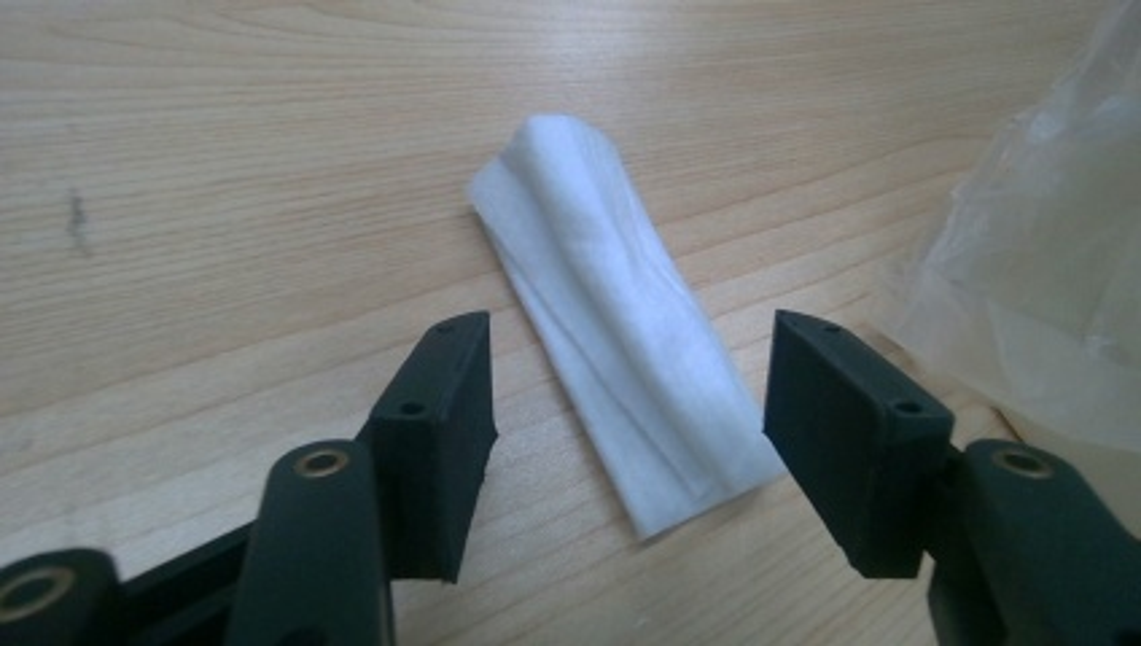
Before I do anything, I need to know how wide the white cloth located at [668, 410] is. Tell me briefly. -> About 3.5 cm.
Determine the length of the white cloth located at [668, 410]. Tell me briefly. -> 9.3 cm end to end.
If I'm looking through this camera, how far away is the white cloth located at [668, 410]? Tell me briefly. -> 12.6 cm, roughly.
